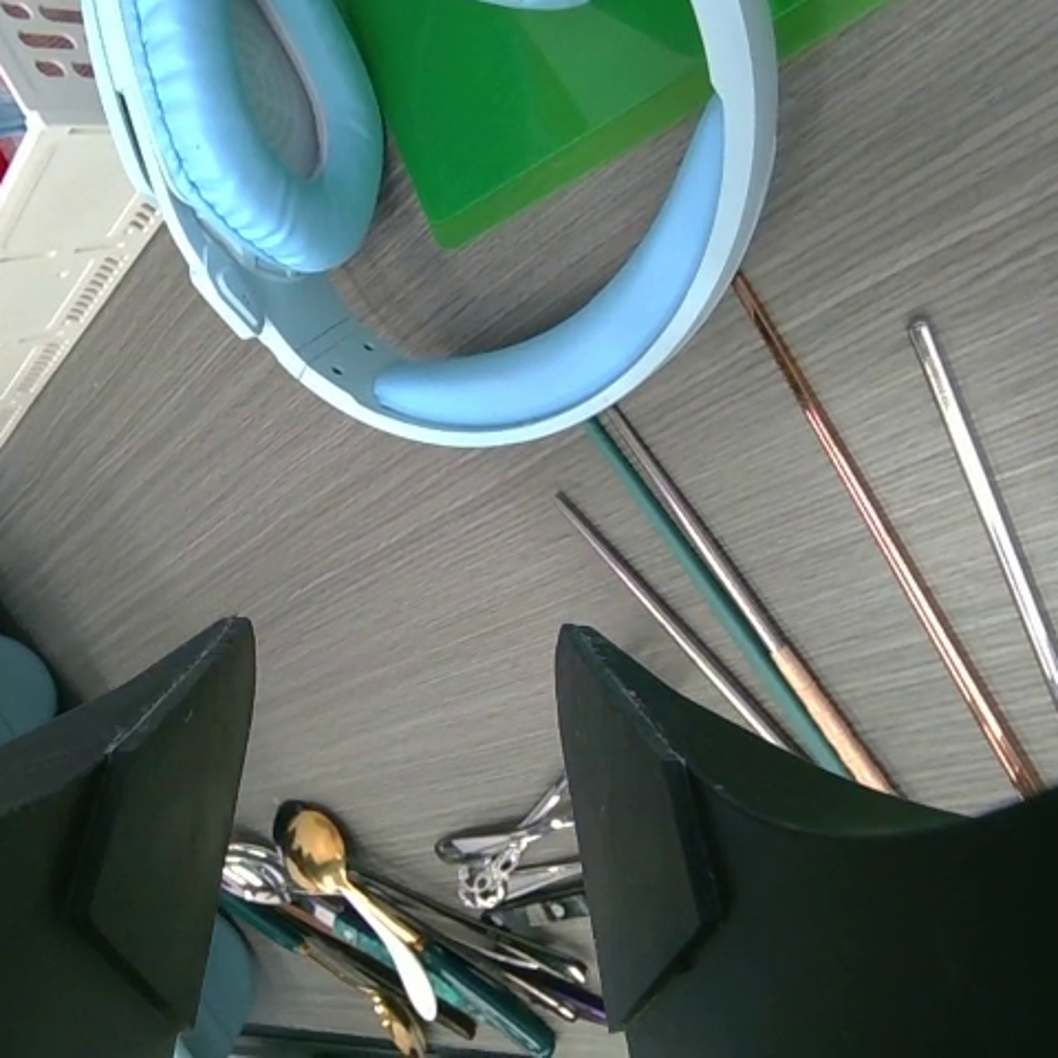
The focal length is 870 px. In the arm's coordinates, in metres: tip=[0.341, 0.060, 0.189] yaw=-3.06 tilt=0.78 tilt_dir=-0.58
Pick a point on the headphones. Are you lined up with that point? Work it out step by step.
Headphones: pixel (217, 87)
Where the gripper would land if it went straight down: (744, 409)
Gap right in the image ≈ -0.130 m
Gap up in the image ≈ 0.091 m
Image right, in the arm's axes = (cos(yaw), sin(yaw)) = (cos(-3.06), sin(-3.06)) = (-0.997, -0.082)
Image up, in the arm's axes = (-sin(yaw), cos(yaw)) = (0.082, -0.997)
Move = gap right * image right + gap up * image up = -0.130 * (-0.997, -0.082) + 0.091 * (0.082, -0.997) = (0.137, -0.080) m
New position = tip + move = (0.341, 0.060) + (0.137, -0.080) = (0.478, -0.020) m
Length of the move = sqrt(0.137^2 + (-0.080)^2) = 0.159 m
Lined up (within 0.02 m)? 0.159 >= 0.02, so no
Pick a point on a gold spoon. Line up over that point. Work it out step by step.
Gold spoon: pixel (309, 838)
Where the gripper would land if it went straight down: (744, 409)
Gap right in the image ≈ -0.195 m
Gap up in the image ≈ -0.284 m
Image right, in the arm's axes = (cos(yaw), sin(yaw)) = (cos(-3.06), sin(-3.06)) = (-0.997, -0.082)
Image up, in the arm's axes = (-sin(yaw), cos(yaw)) = (0.082, -0.997)
Move = gap right * image right + gap up * image up = -0.195 * (-0.997, -0.082) + (-0.284) * (0.082, -0.997) = (0.171, 0.299) m
New position = tip + move = (0.341, 0.060) + (0.171, 0.299) = (0.512, 0.359) m
Length of the move = sqrt(0.171^2 + 0.299^2) = 0.344 m
Already lined up (within 0.02 m)? 0.344 >= 0.02, so no
